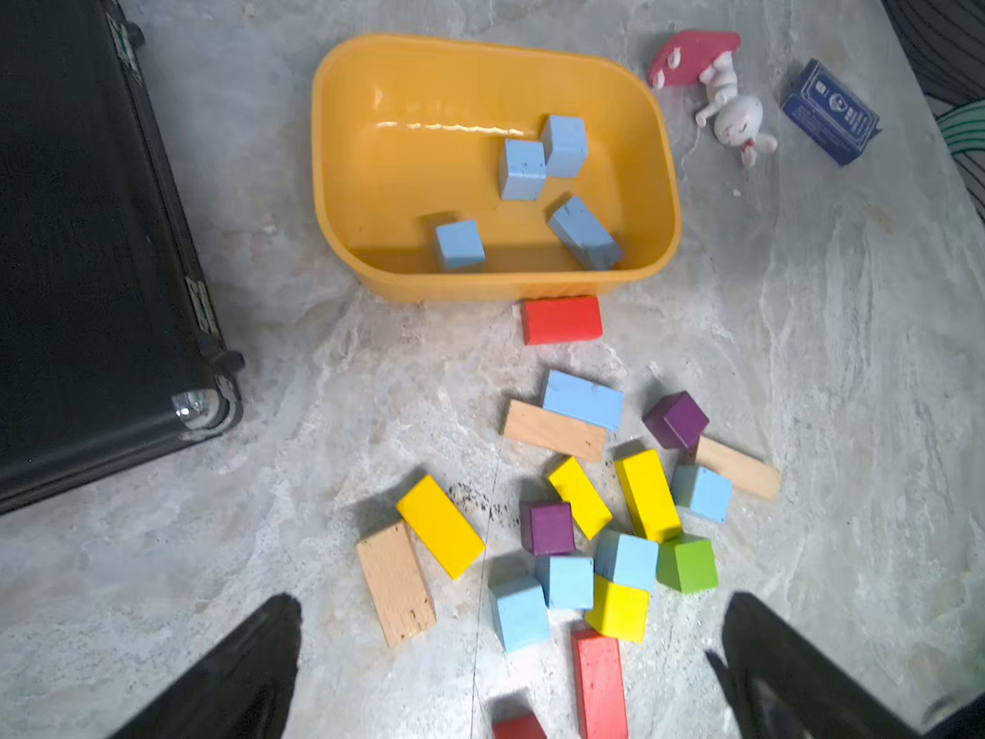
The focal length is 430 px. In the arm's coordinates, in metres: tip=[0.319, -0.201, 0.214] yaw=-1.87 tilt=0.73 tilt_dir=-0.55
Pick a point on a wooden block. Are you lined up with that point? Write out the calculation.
Wooden block: at (385, 550)
Where the gripper would land if it went straight down: (447, 520)
Offset right in the image ≈ -0.038 m
Offset up in the image ≈ -0.014 m
Image right, in the arm's axes = (cos(yaw), sin(yaw)) = (cos(-1.87), sin(-1.87)) = (-0.295, -0.956)
Image up, in the arm's axes = (-sin(yaw), cos(yaw)) = (0.956, -0.295)
Move = offset right * image right + offset up * image up = -0.038 * (-0.295, -0.956) + (-0.014) * (0.956, -0.295) = (-0.002, 0.040) m
Target = tip + move = (0.319, -0.201) + (-0.002, 0.040) = (0.317, -0.161) m
Distance to move = sqrt((-0.002)^2 + 0.040^2) = 0.040 m
Lined up (within 0.02 m)? 0.040 >= 0.02, so no
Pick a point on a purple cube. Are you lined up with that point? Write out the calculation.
Purple cube: at (677, 420)
Where the gripper would land if it went straight down: (447, 520)
Offset right in the image ≈ 0.164 m
Offset up in the image ≈ 0.063 m
Image right, in the arm's axes = (cos(yaw), sin(yaw)) = (cos(-1.87), sin(-1.87)) = (-0.295, -0.956)
Image up, in the arm's axes = (-sin(yaw), cos(yaw)) = (0.956, -0.295)
Move = offset right * image right + offset up * image up = 0.164 * (-0.295, -0.956) + 0.063 * (0.956, -0.295) = (0.012, -0.175) m
Target = tip + move = (0.319, -0.201) + (0.012, -0.175) = (0.331, -0.376) m
Distance to move = sqrt(0.012^2 + (-0.175)^2) = 0.175 m
Lined up (within 0.02 m)? 0.175 >= 0.02, so no
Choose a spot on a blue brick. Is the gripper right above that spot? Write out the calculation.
Blue brick: at (579, 399)
Where the gripper would land if it went straight down: (447, 520)
Offset right in the image ≈ 0.094 m
Offset up in the image ≈ 0.077 m
Image right, in the arm's axes = (cos(yaw), sin(yaw)) = (cos(-1.87), sin(-1.87)) = (-0.295, -0.956)
Image up, in the arm's axes = (-sin(yaw), cos(yaw)) = (0.956, -0.295)
Move = offset right * image right + offset up * image up = 0.094 * (-0.295, -0.956) + 0.077 * (0.956, -0.295) = (0.046, -0.113) m
Target = tip + move = (0.319, -0.201) + (0.046, -0.113) = (0.365, -0.314) m
Distance to move = sqrt(0.046^2 + (-0.113)^2) = 0.122 m
Lined up (within 0.02 m)? 0.122 >= 0.02, so no
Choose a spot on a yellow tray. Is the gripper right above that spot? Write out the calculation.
Yellow tray: at (419, 104)
Where the gripper would land if it went straight down: (447, 520)
Offset right in the image ≈ -0.032 m
Offset up in the image ≈ 0.288 m
Image right, in the arm's axes = (cos(yaw), sin(yaw)) = (cos(-1.87), sin(-1.87)) = (-0.295, -0.956)
Image up, in the arm's axes = (-sin(yaw), cos(yaw)) = (0.956, -0.295)
Move = offset right * image right + offset up * image up = -0.032 * (-0.295, -0.956) + 0.288 * (0.956, -0.295) = (0.285, -0.054) m
Target = tip + move = (0.319, -0.201) + (0.285, -0.054) = (0.604, -0.255) m
Distance to move = sqrt(0.285^2 + (-0.054)^2) = 0.290 m
Lined up (within 0.02 m)? 0.290 >= 0.02, so no
